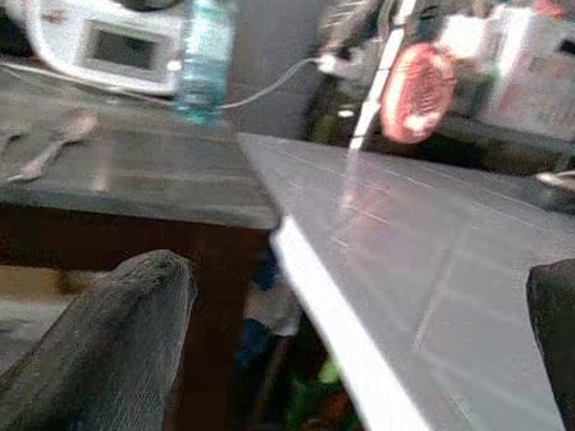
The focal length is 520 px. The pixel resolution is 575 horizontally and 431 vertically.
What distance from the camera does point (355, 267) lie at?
0.422 meters

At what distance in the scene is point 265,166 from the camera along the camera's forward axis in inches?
25.58

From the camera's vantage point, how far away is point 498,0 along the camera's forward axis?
1.092 meters

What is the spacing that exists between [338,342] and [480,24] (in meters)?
0.769

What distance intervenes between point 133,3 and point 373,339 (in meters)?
0.705

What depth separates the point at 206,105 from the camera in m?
0.765

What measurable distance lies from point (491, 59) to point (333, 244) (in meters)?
0.623

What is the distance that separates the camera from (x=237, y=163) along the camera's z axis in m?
0.631

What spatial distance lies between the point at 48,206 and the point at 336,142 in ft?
1.837

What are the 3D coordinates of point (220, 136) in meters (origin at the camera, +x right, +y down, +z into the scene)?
(-0.093, -0.111, 0.732)

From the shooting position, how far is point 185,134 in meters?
0.699

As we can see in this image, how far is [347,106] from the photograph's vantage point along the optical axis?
2.864 feet

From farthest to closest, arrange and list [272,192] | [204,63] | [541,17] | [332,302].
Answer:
[541,17]
[204,63]
[272,192]
[332,302]

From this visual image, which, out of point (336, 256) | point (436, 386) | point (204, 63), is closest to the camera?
point (436, 386)

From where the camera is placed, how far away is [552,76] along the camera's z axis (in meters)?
0.892

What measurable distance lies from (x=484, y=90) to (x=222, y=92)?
18.20 inches

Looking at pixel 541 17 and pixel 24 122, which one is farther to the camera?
pixel 541 17

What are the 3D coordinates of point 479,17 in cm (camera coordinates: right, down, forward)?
(35.0, -36.2, 94.5)

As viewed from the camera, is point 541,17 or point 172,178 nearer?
point 172,178

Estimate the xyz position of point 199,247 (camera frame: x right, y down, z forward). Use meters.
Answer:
(-0.086, 0.031, 0.507)

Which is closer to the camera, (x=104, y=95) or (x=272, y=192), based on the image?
(x=272, y=192)

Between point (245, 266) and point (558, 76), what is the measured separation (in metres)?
0.698

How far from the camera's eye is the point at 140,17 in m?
0.832
